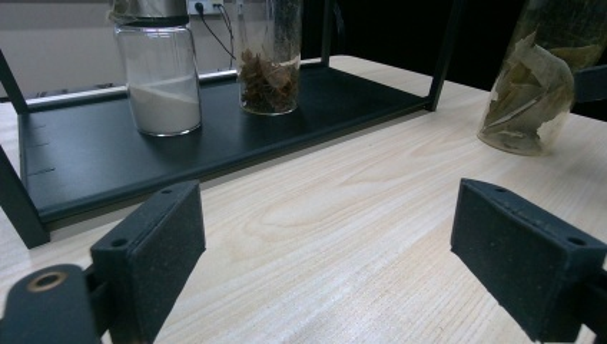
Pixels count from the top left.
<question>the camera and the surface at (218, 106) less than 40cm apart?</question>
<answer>yes</answer>
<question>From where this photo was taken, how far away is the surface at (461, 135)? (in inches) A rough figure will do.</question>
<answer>~13in</answer>
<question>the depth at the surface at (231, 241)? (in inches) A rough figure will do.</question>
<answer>~7in</answer>
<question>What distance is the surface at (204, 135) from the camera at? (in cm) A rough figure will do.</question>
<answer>~27cm</answer>
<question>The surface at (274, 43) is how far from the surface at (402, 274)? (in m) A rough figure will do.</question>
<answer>~0.22m</answer>
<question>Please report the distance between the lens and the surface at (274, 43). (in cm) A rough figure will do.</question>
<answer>~28cm</answer>
